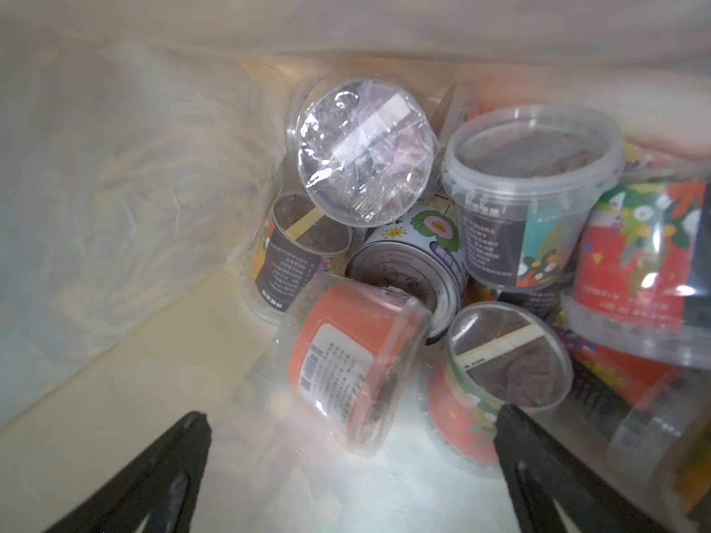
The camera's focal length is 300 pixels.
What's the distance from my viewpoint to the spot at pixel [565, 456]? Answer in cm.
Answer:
The depth is 7.2 centimeters.
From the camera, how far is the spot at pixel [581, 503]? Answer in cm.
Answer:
That's 6.4 centimeters.
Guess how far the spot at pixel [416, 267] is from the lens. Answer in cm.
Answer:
Somewhere near 16.9 centimeters.
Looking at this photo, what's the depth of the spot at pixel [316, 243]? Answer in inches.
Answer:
It's about 7.5 inches away.
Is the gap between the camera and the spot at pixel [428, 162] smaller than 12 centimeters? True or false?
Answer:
false
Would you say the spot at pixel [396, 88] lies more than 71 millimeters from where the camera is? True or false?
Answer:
true
